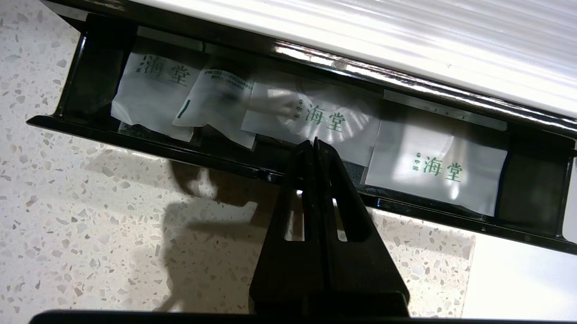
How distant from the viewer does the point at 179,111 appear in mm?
135

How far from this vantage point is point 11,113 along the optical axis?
0.511 ft

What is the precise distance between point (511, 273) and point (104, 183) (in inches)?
9.29

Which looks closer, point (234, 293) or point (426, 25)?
point (426, 25)

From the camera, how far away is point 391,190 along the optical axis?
14.2cm

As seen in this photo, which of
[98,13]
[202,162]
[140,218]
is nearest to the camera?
[98,13]

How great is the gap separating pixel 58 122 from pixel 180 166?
0.189ft

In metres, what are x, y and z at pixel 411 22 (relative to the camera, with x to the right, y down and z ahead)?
(0.044, -0.053, 0.105)

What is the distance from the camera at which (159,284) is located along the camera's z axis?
0.153m

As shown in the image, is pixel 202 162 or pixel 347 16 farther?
pixel 202 162

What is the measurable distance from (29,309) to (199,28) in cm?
16.4

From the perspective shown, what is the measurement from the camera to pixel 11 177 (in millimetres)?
153

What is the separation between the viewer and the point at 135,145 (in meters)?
0.123

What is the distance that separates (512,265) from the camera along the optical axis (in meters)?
0.170

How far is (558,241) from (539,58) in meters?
0.077

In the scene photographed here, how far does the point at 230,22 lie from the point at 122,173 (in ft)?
0.346

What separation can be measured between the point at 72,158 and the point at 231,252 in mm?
99

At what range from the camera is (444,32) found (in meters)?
0.105

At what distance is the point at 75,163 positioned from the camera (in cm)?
15.6

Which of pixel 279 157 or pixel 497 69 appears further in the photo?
pixel 279 157

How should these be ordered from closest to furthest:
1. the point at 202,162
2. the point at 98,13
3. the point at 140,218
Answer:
1. the point at 98,13
2. the point at 202,162
3. the point at 140,218

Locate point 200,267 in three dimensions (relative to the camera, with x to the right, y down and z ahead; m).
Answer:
(-0.047, 0.054, 0.156)

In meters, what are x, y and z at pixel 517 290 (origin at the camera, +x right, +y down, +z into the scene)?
(0.134, 0.072, 0.169)
